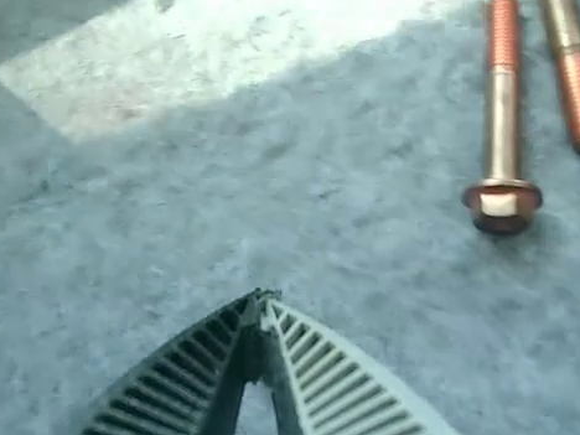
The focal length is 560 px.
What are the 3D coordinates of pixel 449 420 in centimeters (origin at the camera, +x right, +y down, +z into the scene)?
(4.2, 5.3, 14.7)

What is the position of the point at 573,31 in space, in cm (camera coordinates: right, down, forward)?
(7.8, -5.1, 15.6)

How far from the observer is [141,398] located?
95mm

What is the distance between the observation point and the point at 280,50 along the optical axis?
203 mm

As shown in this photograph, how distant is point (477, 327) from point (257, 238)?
7.3cm

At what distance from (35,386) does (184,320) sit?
0.207 feet

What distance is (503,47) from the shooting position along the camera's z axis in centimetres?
16.3

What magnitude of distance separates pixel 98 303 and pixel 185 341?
101 mm

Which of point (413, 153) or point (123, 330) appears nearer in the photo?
point (413, 153)

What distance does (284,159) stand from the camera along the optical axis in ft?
0.620

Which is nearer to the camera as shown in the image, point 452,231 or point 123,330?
point 452,231

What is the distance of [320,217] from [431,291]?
0.042m

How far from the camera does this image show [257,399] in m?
0.168

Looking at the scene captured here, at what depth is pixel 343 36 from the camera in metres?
0.194

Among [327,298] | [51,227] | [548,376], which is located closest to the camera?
[548,376]

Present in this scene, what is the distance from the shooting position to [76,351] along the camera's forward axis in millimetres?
197

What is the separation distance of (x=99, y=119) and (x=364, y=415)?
0.582 feet

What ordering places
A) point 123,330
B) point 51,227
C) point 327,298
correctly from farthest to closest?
point 51,227, point 123,330, point 327,298

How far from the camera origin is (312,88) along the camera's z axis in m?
0.193

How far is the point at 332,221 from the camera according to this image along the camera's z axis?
6.91 inches

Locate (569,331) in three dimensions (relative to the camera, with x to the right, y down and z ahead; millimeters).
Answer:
(71, 29, 143)

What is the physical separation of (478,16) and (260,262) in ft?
0.341

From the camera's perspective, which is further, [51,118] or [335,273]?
[51,118]
